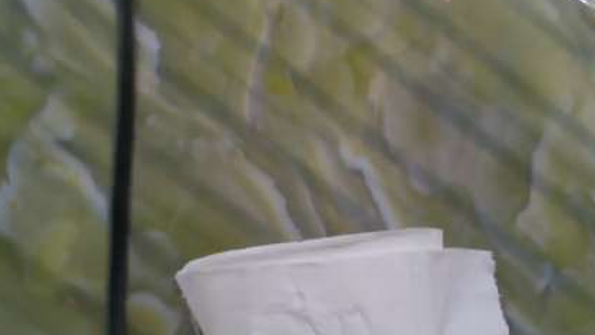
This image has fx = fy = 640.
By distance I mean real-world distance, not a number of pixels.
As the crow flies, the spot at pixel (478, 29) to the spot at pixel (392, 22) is 5.2 cm.
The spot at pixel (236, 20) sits 35.9 cm from the camera.
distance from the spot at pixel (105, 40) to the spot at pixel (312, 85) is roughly 11.1 cm
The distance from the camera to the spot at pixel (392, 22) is 37.0 cm.
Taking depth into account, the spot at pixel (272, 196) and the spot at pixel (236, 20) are 9.8 cm apart.
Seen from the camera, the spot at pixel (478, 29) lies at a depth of 37.7 cm.
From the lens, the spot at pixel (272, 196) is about 35.1 cm away.
